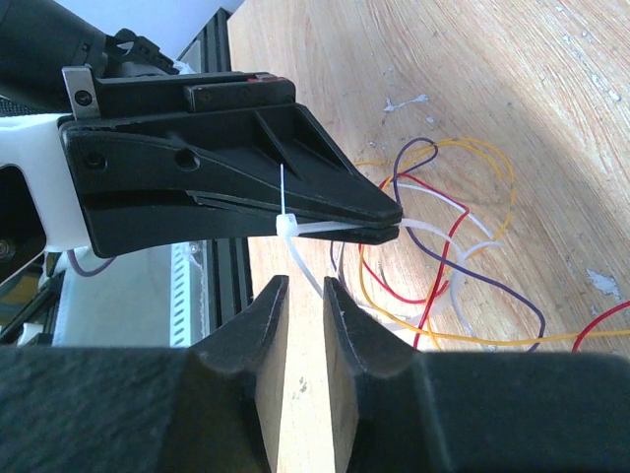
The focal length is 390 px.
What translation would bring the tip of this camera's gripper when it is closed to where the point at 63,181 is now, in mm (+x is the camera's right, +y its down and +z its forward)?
(-99, -42, 9)

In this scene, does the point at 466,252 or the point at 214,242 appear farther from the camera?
the point at 214,242

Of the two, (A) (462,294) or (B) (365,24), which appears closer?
(A) (462,294)

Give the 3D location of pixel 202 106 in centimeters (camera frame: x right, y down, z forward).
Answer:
(-4.9, -5.6, 16.3)

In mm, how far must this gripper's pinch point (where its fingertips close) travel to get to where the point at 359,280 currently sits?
145

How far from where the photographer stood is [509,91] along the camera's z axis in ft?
0.838

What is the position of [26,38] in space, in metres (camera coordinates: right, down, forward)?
(-0.137, -0.094, 0.180)

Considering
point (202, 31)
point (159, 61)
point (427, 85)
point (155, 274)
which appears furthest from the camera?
point (202, 31)

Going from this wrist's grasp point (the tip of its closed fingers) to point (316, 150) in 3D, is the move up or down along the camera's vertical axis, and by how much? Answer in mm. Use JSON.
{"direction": "up", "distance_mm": 58}

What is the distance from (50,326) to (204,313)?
1.512ft

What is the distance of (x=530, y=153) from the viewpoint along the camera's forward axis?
23.4cm

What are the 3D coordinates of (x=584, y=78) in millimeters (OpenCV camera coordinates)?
(158, -95, 226)

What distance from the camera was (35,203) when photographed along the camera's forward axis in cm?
15.9

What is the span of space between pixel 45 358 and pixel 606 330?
0.735 feet

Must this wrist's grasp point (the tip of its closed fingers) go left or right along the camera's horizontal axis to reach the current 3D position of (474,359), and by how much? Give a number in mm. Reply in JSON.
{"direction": "right", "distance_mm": 20}

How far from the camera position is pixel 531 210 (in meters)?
0.224

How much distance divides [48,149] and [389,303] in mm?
210

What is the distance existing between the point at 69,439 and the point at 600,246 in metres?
0.234

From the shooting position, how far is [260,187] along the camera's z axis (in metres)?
0.145

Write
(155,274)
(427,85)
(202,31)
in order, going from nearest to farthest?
(427,85)
(155,274)
(202,31)

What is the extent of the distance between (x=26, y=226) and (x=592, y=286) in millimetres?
264

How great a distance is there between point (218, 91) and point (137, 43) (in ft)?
0.477

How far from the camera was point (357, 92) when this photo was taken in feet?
1.167

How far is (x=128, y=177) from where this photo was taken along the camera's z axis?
0.147 metres

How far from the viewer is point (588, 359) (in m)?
0.034

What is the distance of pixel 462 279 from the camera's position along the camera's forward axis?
238mm

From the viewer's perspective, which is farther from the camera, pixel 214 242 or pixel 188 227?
pixel 214 242
